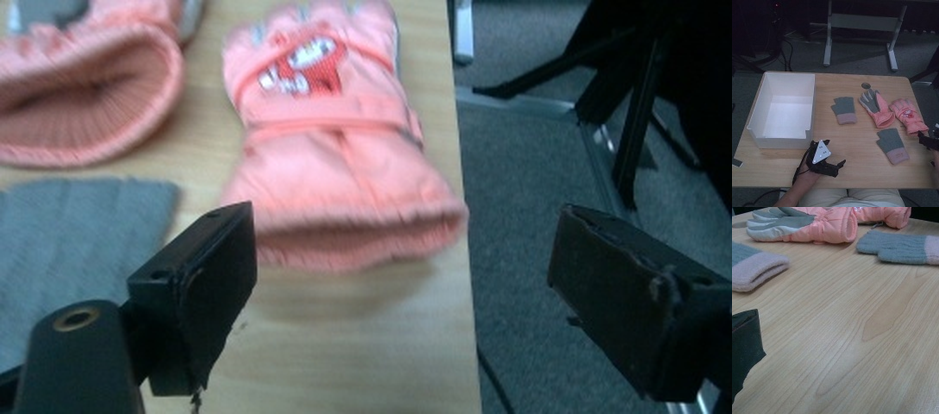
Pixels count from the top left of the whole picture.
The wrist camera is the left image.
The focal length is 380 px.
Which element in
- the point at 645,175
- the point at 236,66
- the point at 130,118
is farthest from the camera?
the point at 645,175

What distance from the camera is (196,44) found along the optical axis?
0.838 feet

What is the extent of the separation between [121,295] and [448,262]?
5.38 inches

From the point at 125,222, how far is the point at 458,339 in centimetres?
15.1

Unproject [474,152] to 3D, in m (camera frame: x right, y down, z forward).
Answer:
(0.315, -0.156, 1.088)

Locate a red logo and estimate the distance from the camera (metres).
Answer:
(323,77), 0.180 metres

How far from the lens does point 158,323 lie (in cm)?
6.3

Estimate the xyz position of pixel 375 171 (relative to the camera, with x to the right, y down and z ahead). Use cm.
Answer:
(0.4, -1.3, 14.0)

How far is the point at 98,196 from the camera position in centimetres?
16.8

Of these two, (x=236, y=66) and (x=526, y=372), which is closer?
(x=236, y=66)

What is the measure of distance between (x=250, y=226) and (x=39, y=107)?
152mm

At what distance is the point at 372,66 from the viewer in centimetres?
18.0

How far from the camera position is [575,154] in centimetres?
112.8

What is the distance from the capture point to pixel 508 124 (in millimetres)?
1171

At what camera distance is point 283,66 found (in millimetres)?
193

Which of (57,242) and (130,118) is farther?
(130,118)

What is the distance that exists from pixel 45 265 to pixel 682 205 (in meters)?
1.387

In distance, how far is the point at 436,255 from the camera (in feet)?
0.585
